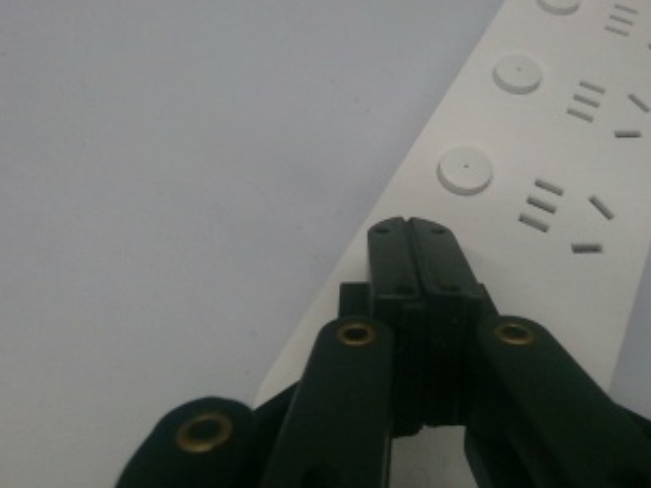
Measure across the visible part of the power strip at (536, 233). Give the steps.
Actual size ~ 6.9 cm
Edges: (410, 153), (635, 296)
Apparent size = sqrt((635 - 410)**2 + (296 - 153)**2) = 267 px
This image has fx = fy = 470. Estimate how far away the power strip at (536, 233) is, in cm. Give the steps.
Depth = focal length * actual size / apparent size = 470 * 6.9 / 267 = 12.1 cm
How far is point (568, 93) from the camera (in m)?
0.147
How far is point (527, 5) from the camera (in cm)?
16.8
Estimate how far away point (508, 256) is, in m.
0.119
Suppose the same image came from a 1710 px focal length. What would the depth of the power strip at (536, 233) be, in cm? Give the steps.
Depth = focal length * actual size / apparent size = 1710 * 6.9 / 267 = 44.2 cm
